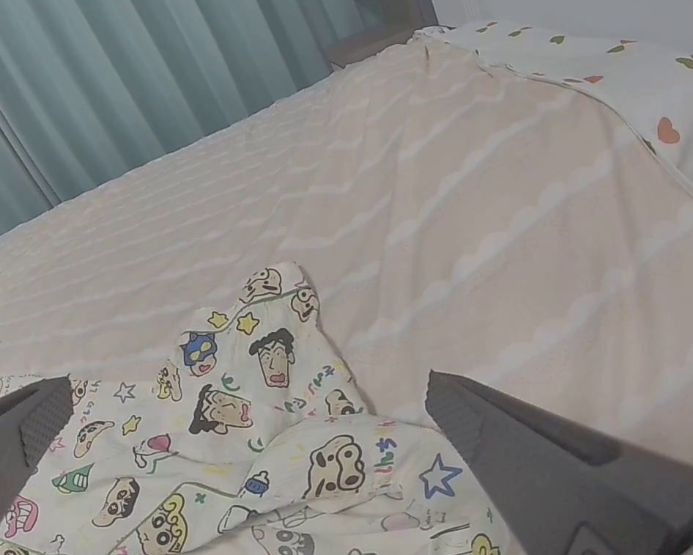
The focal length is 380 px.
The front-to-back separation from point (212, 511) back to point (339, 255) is 0.177 m.
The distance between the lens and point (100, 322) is 0.486 m.
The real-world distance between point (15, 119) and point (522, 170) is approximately 1.834 m.
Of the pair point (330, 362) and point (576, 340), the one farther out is point (330, 362).
